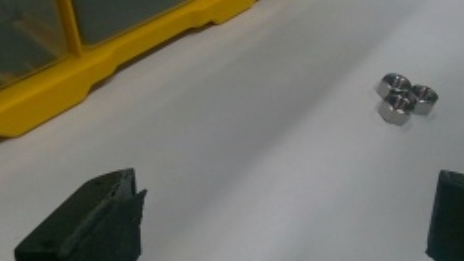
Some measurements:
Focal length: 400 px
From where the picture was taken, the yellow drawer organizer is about 8.3 in away.
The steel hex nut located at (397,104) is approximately 0.8 in in width.
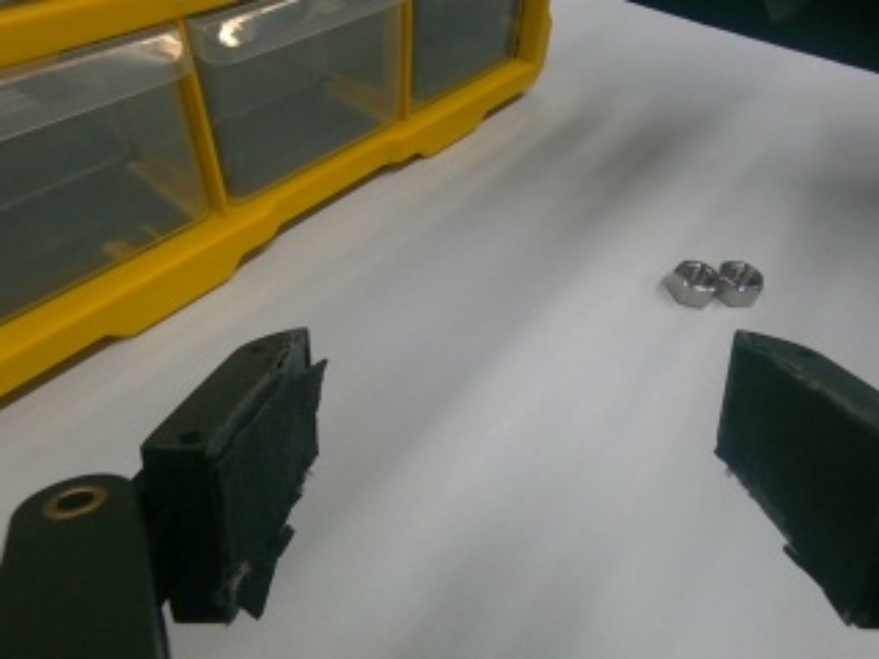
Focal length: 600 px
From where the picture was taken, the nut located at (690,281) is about 11.2 in away.
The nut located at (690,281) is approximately 0.9 in in width.
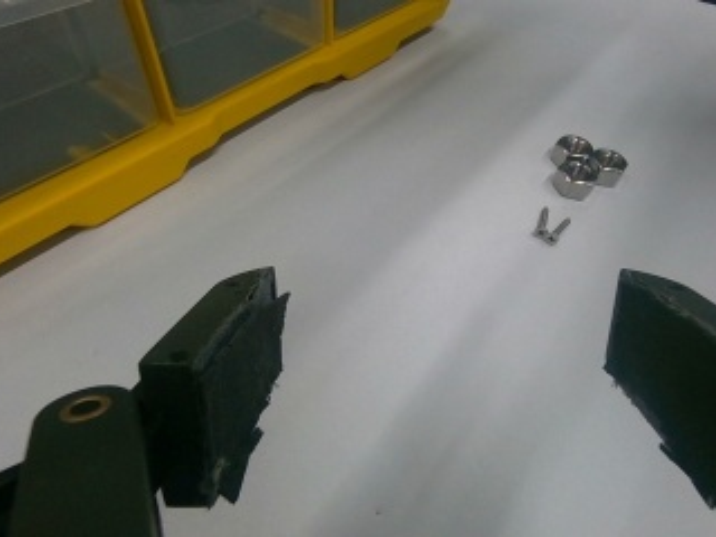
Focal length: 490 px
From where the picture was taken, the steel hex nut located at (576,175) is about 10.8 in away.
